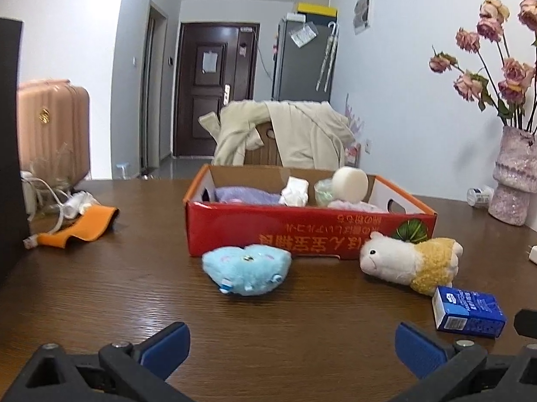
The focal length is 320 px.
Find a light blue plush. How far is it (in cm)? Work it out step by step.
Position in the image: (252, 270)
Opposite edges: (207, 273), (289, 267)
Apparent size = √((289 − 207)² + (273 − 267)²) = 82 px
Actual size ≈ 8.3 cm
Depth = focal length × actual size ÷ apparent size = 320 × 8.3 ÷ 82 = 32.4 cm
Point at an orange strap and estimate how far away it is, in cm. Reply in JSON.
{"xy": [90, 227], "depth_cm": 40.4}
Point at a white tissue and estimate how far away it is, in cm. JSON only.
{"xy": [293, 196], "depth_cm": 51.0}
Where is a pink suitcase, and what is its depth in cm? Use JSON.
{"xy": [51, 108], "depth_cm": 43.2}
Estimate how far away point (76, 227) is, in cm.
40.6
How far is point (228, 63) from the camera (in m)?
4.054
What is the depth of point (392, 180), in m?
1.585
